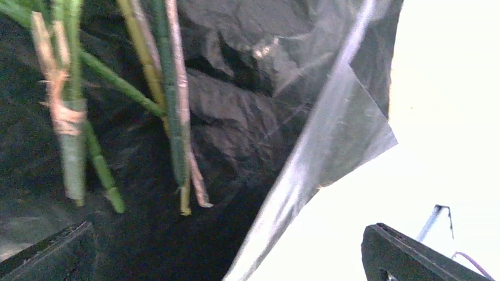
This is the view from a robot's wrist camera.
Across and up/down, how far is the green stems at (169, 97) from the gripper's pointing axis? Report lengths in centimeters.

Move 3.5 centimeters to the left and 2.2 centimeters up.

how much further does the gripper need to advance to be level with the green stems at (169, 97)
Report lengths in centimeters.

Around 8.5 centimeters to go.

